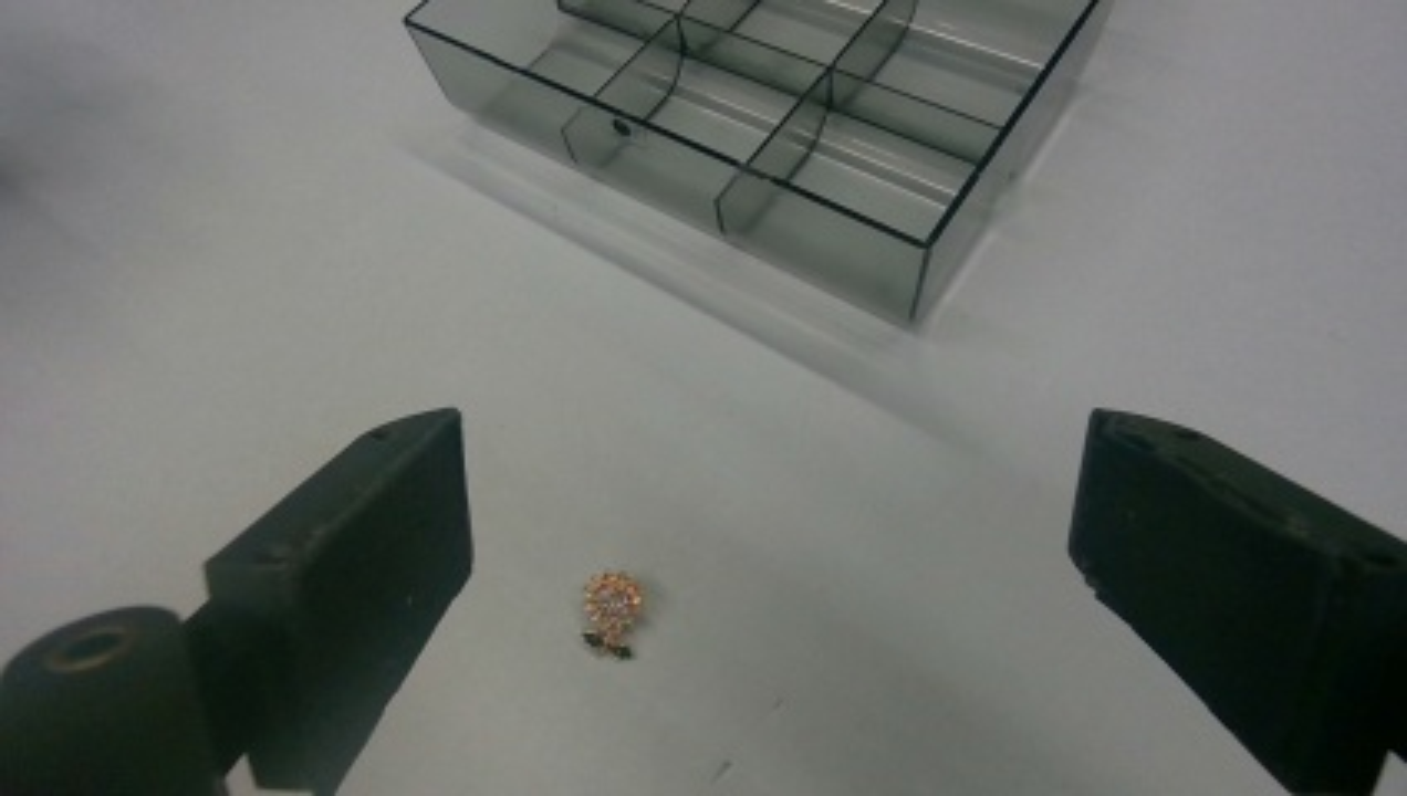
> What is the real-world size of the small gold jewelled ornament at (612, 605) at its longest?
Roughly 0.020 m.
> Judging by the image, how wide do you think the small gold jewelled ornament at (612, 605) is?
Roughly 0.013 m.
